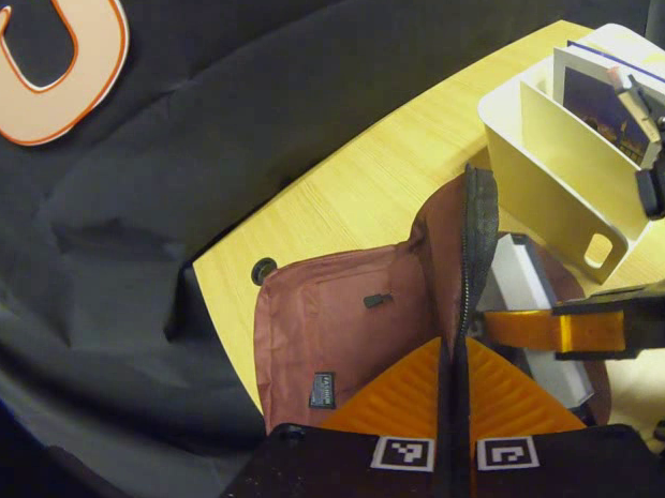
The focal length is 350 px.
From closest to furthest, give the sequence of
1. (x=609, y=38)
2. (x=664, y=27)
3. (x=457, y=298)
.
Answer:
(x=457, y=298), (x=609, y=38), (x=664, y=27)

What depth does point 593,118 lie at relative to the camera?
0.293 metres

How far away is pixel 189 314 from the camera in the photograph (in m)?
0.638

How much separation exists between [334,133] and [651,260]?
577 millimetres

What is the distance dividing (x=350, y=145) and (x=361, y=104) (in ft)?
0.343

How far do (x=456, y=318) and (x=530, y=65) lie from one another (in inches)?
29.23

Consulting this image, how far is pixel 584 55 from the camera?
0.793 feet

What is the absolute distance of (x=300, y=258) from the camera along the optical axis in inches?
22.80

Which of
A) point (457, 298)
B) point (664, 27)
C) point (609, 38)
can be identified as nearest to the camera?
point (457, 298)

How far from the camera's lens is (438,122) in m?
0.586

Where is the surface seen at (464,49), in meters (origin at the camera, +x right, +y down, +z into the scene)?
(0.247, -0.471, 0.561)

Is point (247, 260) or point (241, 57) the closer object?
point (241, 57)

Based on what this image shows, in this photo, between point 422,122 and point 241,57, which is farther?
point 422,122

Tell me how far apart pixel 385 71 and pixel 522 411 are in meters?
0.592

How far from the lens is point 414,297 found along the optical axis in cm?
37.3

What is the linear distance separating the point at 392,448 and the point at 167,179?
21.04 inches

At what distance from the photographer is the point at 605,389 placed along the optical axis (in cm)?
26.3

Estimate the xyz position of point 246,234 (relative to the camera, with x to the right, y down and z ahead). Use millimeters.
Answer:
(-170, -29, 659)

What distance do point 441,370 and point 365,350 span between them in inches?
10.55

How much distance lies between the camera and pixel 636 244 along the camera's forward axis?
0.329m

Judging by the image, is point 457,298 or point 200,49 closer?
point 457,298

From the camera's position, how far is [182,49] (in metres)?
0.341

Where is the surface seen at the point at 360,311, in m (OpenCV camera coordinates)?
(0.030, 0.081, 0.390)
